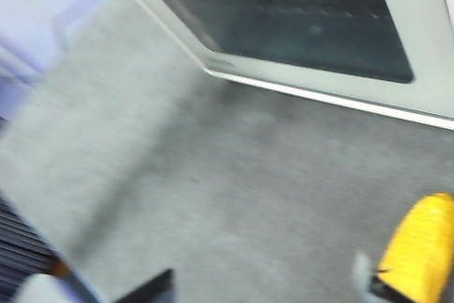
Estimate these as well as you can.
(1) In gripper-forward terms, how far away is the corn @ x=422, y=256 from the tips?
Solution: 12.5 centimetres
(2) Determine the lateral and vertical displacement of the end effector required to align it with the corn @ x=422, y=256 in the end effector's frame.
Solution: 9.8 centimetres right, then 6.1 centimetres down
